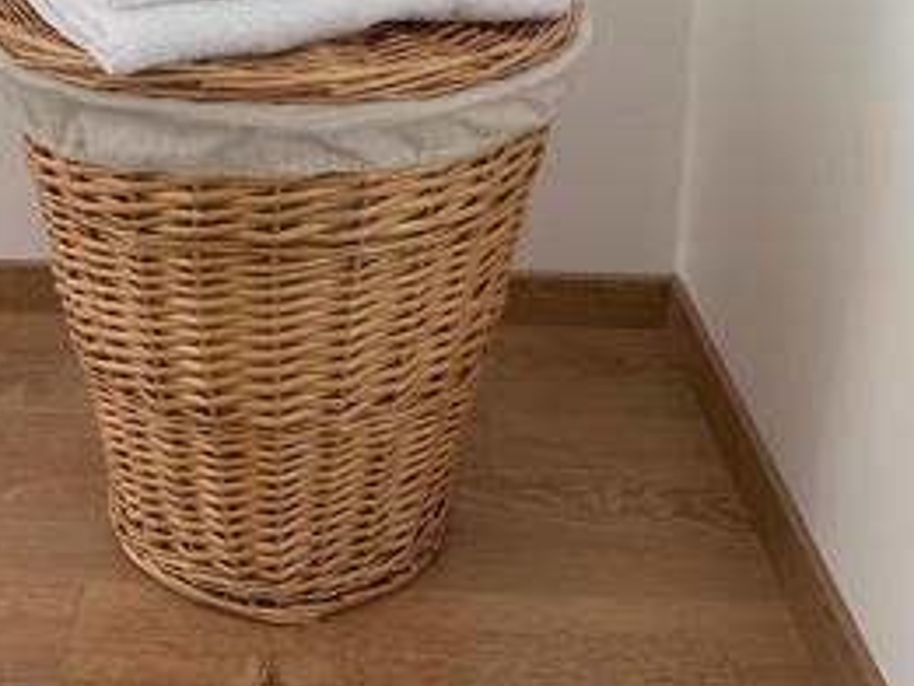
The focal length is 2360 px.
i wonder if the woven laundry basket located at (285, 285) is wider than 0.9 meters
(Y/N)
N
From this vantage point, how far off is the white fabric liner? (Unit: m)
1.56
